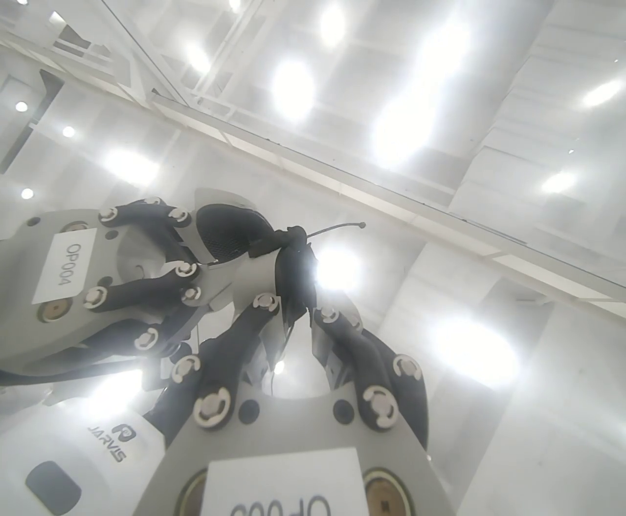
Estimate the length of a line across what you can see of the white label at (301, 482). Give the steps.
Real size: about 3.6 cm
Endpoints: (206, 482), (362, 482)
Size in pixels = 362 - 206 = 156 px
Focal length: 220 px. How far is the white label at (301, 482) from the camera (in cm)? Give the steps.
Distance from the camera = focal length * real size / size in pixels = 220 * 3.6 / 156 = 5.1 cm
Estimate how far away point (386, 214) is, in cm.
491.1
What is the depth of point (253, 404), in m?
0.07
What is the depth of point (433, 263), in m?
4.93
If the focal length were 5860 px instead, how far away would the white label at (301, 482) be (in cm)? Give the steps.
Distance from the camera = focal length * real size / size in pixels = 5860 * 3.6 / 156 = 135.2 cm
